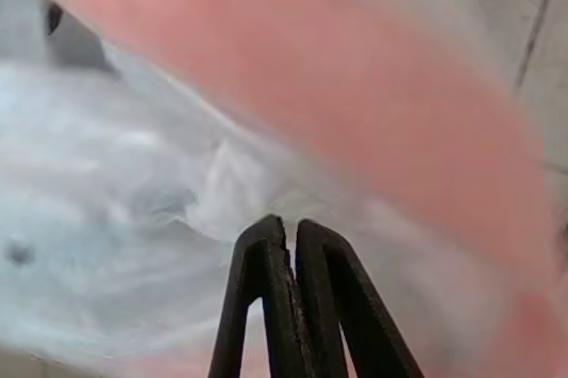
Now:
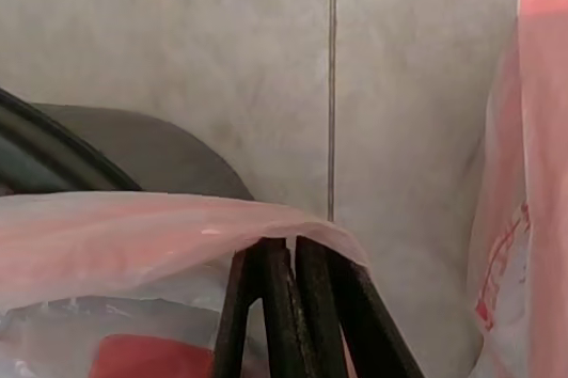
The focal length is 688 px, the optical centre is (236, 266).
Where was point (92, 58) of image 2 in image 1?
out of view
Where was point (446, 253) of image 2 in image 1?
out of view
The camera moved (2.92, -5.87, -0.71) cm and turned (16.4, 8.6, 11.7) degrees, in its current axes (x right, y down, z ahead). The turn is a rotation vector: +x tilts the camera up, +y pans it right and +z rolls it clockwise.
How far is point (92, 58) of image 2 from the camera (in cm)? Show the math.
Same point in image 1: out of view, so can't triangulate
Estimated depth: about 37.4 cm
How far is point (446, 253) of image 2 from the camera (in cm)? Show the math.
Same point in image 1: out of view, so can't triangulate
Estimated depth: about 37.9 cm
